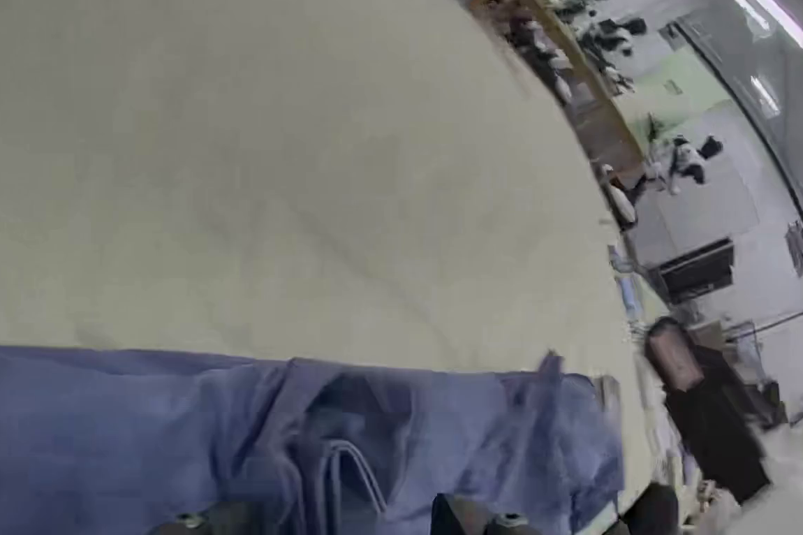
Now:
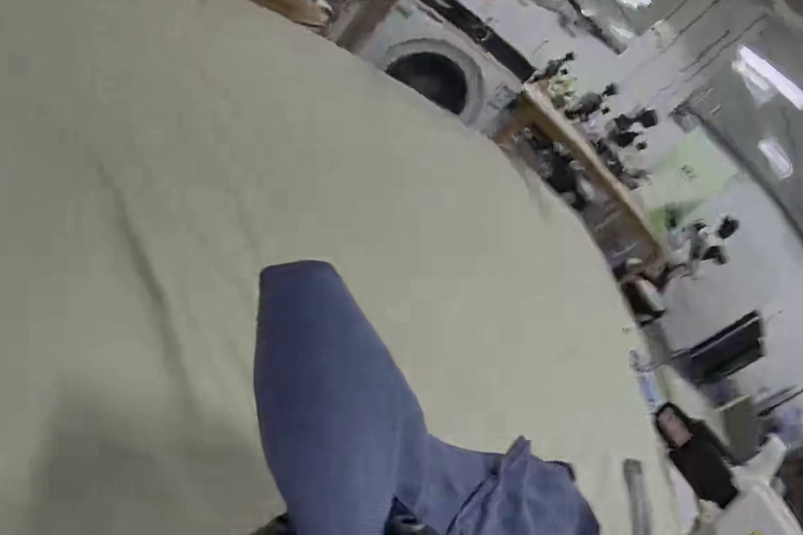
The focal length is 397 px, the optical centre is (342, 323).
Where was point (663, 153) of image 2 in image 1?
[649, 64]
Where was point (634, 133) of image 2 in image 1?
[620, 38]
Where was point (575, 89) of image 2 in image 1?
out of view
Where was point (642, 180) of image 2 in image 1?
[625, 87]
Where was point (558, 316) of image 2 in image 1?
[526, 183]
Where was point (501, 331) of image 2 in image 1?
[438, 179]
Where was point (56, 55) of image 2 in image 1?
out of view
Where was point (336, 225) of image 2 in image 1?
[166, 12]
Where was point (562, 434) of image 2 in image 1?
[526, 336]
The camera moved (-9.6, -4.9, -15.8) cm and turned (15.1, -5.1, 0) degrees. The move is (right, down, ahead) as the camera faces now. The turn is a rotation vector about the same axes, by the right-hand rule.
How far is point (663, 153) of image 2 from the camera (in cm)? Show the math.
In image 1: (649, 64)
Lens distortion: too large to triangulate
Depth by eye ≈ 398.0 cm
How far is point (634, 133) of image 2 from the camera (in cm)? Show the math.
In image 1: (620, 38)
Lens distortion: too large to triangulate
Depth by eye ≈ 320.3 cm
